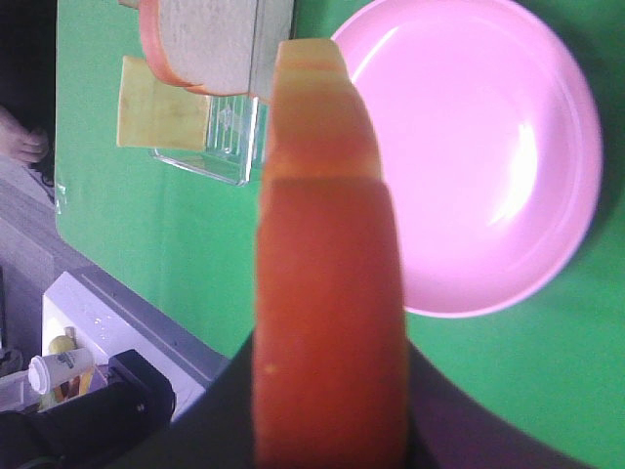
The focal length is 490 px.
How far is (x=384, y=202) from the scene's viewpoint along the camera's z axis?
0.223 feet

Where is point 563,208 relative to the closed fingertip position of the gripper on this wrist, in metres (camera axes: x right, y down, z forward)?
(0.141, -0.036, 0.156)

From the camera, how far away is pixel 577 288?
0.292m

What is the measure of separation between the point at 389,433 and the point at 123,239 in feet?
1.988

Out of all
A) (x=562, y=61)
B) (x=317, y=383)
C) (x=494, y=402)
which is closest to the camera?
(x=317, y=383)

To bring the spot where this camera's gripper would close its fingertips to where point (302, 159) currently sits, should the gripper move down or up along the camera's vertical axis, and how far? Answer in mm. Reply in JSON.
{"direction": "up", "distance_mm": 40}

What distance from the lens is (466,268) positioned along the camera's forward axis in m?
0.321

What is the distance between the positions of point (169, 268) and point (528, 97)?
0.420m

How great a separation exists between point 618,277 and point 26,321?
3275 mm

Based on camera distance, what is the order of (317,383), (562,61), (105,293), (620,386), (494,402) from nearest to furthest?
(317,383)
(562,61)
(620,386)
(494,402)
(105,293)

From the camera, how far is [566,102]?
0.265m

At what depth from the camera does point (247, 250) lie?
469 mm

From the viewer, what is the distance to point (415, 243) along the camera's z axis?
0.344 metres

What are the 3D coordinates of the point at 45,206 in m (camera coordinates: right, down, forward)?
(-1.369, -0.054, 2.528)

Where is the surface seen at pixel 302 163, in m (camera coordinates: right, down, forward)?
(-0.002, -0.008, 0.071)

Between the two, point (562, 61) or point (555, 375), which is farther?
point (555, 375)

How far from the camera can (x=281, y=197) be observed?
67mm

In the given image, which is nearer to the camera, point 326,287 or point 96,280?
point 326,287

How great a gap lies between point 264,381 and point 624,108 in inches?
11.07

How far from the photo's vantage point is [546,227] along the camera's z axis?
0.285 meters

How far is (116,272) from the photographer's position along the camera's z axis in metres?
0.638

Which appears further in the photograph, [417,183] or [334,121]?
[417,183]

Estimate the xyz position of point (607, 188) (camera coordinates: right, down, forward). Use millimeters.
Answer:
(165, -16, 276)

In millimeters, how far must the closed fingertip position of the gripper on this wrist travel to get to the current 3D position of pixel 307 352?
62

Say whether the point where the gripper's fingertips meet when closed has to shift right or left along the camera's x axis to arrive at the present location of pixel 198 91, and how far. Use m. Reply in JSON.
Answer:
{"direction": "left", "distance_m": 0.080}

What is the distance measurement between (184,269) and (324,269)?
0.504 meters

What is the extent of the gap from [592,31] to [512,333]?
7.31 inches
